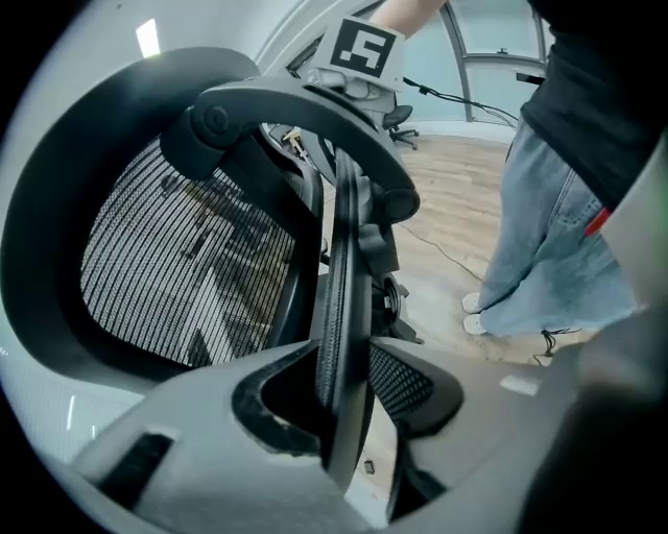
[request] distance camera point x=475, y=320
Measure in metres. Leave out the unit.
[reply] 0.728
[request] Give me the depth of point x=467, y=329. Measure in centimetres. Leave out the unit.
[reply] 73.1
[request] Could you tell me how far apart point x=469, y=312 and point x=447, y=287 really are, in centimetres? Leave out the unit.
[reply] 21.2
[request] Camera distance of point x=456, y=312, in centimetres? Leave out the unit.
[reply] 80.8
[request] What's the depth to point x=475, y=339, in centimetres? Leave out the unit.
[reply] 68.4
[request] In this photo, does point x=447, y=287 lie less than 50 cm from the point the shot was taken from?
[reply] No
